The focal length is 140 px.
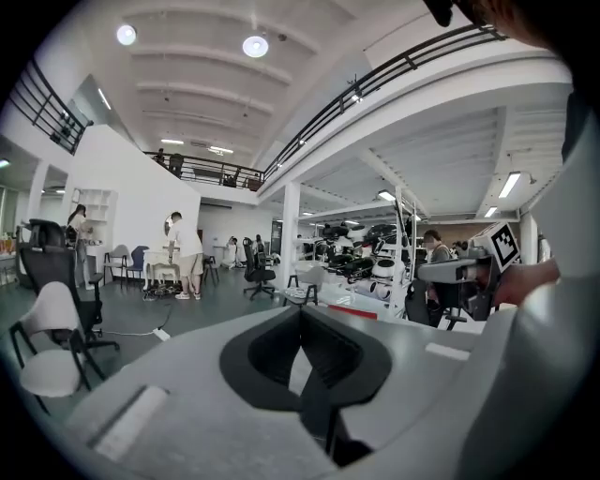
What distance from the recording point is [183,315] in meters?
1.509

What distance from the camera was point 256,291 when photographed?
2575 mm

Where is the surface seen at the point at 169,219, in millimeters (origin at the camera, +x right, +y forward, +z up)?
(-2798, 2405, 376)

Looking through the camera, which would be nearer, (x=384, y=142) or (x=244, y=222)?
(x=384, y=142)

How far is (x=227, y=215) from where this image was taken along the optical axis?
5.106 metres

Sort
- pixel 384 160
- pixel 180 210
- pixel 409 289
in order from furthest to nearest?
pixel 180 210 > pixel 384 160 > pixel 409 289

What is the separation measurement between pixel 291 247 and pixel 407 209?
2085mm

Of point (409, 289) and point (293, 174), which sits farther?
point (293, 174)

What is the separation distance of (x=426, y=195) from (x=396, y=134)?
2.949m

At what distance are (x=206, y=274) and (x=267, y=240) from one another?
3.012m

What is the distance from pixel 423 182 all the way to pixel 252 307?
430.8 centimetres

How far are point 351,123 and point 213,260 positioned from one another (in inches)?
154.66

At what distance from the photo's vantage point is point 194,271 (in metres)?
2.136

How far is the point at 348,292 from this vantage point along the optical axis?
6.911 ft

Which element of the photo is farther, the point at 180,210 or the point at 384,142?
the point at 180,210

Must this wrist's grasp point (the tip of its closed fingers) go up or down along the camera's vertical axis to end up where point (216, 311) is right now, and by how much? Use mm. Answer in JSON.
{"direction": "down", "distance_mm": 1085}

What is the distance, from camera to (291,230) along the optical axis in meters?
2.844

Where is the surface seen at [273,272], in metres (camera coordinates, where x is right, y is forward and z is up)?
(-0.536, 2.818, -0.715)

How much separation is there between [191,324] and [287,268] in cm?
187.0

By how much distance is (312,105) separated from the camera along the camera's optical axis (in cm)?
331.7

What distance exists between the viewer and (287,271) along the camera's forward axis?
2.788 metres

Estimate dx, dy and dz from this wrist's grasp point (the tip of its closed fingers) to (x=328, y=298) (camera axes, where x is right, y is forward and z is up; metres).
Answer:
(0.391, 1.736, -0.793)

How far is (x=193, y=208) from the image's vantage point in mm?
2702

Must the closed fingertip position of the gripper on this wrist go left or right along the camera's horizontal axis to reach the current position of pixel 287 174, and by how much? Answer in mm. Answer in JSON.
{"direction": "left", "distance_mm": 279}

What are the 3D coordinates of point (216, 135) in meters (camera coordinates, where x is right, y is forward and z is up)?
(-4.228, 5.664, 5.173)

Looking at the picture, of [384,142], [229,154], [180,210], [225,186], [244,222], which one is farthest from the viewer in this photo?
[229,154]

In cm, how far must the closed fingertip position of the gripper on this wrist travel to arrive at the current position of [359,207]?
165.6
